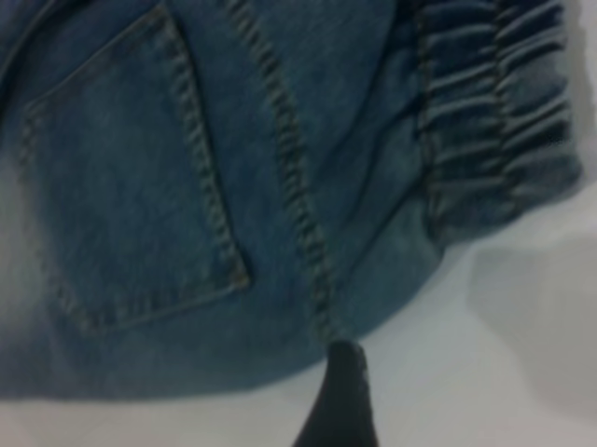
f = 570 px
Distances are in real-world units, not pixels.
- Please give distance of point 343,212 from point 374,348.
- Approx. 2.1 in.
- Depth reading at point 343,212?
- Approx. 7.9 in.
- Point 157,353 is how far from the camera?
- Approx. 10.5 in.
- Give me the range from the camera to point 221,175.
- Approx. 9.1 in.
